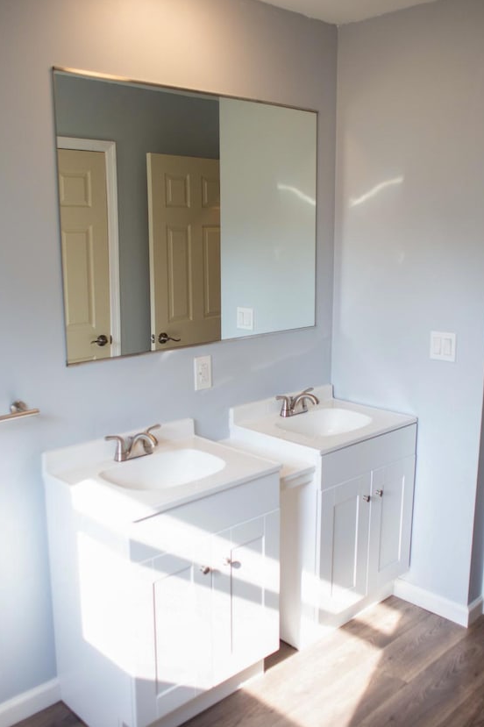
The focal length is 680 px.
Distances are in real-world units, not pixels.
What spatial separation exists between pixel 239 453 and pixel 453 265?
3.48ft

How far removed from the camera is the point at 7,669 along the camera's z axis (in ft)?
6.89

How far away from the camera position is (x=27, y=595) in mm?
2114

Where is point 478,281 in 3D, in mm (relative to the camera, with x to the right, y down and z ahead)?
(849, -296, 2456)

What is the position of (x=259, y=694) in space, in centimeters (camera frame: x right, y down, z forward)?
(6, 109, 225)

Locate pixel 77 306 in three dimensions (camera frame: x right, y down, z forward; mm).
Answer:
(-507, -176, 2112)

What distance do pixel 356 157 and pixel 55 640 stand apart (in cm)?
212

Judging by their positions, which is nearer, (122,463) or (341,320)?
(122,463)

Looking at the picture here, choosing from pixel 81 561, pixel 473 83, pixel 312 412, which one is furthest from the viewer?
pixel 312 412

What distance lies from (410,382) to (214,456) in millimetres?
935

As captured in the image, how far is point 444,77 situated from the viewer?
96.8 inches

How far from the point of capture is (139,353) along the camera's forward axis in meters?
2.29

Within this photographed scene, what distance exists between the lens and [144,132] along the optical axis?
2.23 meters

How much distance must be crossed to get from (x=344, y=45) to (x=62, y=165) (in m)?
1.38

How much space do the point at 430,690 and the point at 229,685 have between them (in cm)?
67

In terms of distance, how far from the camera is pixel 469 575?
2626 millimetres

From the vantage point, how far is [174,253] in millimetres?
2385

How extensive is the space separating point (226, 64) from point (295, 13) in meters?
0.41

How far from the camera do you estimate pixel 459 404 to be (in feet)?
8.43

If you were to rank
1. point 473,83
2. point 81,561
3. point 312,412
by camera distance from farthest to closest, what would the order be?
point 312,412 > point 473,83 > point 81,561

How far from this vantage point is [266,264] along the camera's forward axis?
9.03 ft

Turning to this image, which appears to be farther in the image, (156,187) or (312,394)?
(312,394)

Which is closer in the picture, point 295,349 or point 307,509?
point 307,509
